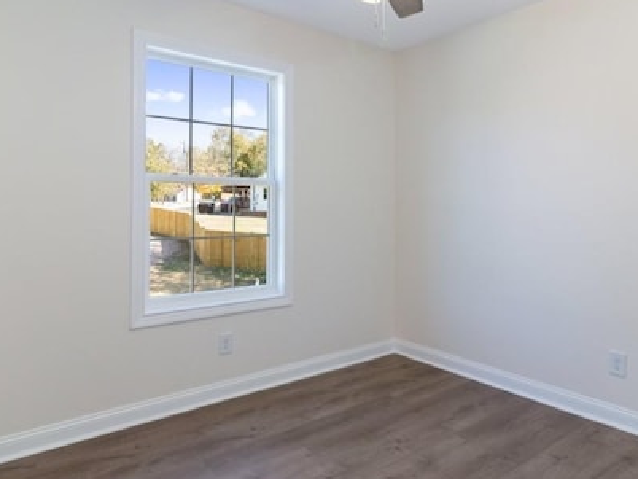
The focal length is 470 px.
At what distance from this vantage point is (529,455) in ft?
7.53

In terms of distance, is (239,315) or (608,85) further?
(239,315)

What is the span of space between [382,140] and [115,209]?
82.6 inches

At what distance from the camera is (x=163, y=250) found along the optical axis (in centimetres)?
302

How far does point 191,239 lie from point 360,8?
1870 millimetres

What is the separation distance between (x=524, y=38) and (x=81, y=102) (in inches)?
105

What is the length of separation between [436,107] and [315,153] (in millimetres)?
1010

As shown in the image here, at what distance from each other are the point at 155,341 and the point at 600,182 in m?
2.76

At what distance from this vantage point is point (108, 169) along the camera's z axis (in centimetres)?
269

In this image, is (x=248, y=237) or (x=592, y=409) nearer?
(x=592, y=409)

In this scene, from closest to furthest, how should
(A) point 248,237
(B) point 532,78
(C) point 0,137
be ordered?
(C) point 0,137 < (B) point 532,78 < (A) point 248,237

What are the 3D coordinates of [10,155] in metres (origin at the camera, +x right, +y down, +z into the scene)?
(-1.49, -0.42, 2.44)

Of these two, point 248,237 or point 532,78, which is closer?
point 532,78

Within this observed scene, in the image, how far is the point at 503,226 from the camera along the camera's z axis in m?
3.08

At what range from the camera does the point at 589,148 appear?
8.52 feet

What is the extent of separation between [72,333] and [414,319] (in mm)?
2396

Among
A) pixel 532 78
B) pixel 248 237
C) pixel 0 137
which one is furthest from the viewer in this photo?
pixel 248 237

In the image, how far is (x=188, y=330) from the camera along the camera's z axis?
2.99 m

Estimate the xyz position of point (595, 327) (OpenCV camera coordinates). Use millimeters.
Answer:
(1627, 512, 2618)

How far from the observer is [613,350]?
254 centimetres

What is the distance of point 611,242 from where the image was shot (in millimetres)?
2518

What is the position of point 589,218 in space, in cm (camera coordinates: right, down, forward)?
(160, -12, 261)

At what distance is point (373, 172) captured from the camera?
12.5ft
